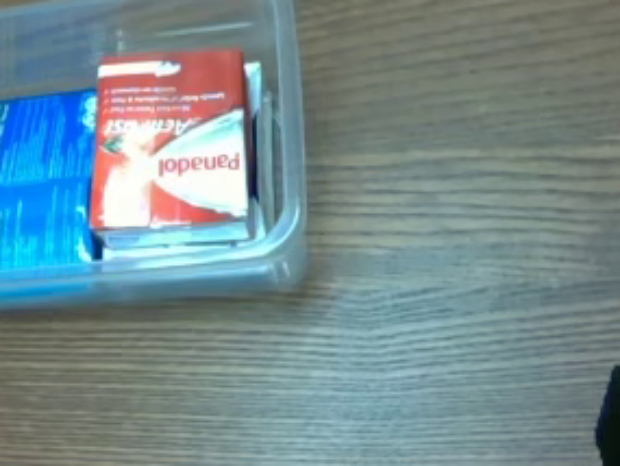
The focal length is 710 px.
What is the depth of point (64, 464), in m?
0.348
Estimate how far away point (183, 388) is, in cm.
35.1
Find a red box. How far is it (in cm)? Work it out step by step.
Location: (170, 166)
Opposite edges: (170, 53), (170, 242)
Span in the image = 242 - 53 = 189 px
Actual span: about 9.1 cm
Distance from the camera = focal length * actual span / span in the image = 710 * 9.1 / 189 = 34.2 cm
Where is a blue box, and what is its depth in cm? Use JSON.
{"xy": [27, 194], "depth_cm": 36.7}
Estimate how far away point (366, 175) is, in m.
0.375
